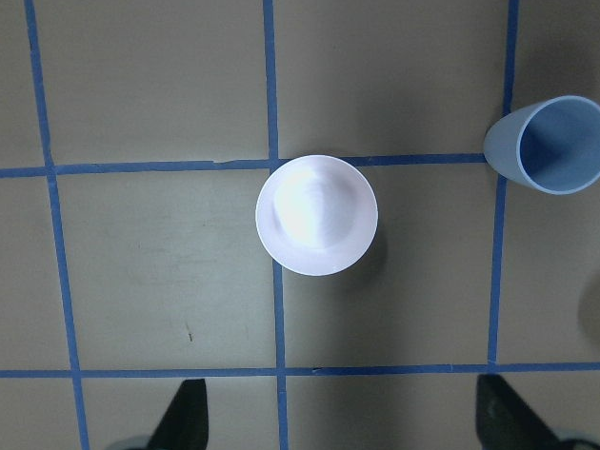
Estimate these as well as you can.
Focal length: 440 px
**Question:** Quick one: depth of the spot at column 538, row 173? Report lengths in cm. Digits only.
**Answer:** 43.0

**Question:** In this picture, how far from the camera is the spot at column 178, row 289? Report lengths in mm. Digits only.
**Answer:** 493

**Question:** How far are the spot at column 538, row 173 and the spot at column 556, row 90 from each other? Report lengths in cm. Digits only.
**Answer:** 9.1

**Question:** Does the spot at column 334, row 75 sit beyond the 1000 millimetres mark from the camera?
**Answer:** no

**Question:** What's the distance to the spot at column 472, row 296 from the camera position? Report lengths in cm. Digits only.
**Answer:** 48.5

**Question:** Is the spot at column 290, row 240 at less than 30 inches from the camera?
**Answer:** yes

